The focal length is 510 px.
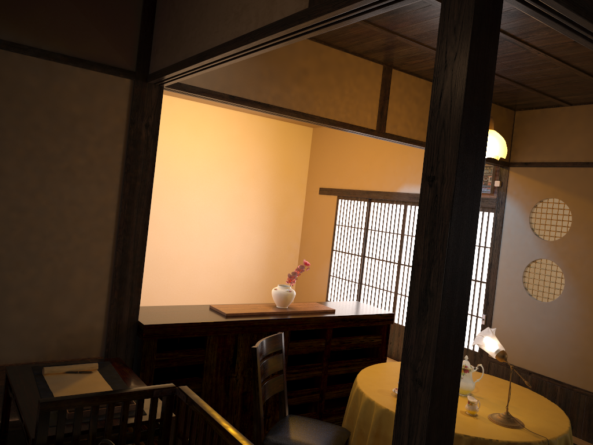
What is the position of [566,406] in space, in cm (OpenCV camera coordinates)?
(248, 182, 471)

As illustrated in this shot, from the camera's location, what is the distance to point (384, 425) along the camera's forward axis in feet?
9.69

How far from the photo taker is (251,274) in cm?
780

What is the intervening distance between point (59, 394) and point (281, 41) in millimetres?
1922

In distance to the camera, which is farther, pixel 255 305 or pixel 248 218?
pixel 248 218

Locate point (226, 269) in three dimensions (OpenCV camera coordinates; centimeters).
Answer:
(-103, 91, 755)

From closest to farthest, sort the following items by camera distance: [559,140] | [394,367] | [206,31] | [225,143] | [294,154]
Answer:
[206,31]
[394,367]
[559,140]
[225,143]
[294,154]

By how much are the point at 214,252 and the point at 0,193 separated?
4748mm

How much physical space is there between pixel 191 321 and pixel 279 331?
684mm

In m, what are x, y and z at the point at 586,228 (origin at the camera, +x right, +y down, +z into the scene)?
(2.66, 0.19, 4.71)

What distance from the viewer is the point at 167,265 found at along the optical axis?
23.0 ft

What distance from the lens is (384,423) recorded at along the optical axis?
9.69 feet

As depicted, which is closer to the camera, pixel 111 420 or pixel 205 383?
pixel 111 420

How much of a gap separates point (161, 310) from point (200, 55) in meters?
1.85

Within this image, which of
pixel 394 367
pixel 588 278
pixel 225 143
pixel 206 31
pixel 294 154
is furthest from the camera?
pixel 294 154

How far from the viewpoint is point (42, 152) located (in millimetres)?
2849

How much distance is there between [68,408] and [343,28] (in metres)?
2.81

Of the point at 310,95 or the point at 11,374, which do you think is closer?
the point at 11,374

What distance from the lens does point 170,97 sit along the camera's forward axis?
22.6 feet

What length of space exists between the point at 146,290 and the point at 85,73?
443 cm

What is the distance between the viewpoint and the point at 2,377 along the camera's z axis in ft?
9.19

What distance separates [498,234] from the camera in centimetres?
542

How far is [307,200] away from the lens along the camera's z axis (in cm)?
823
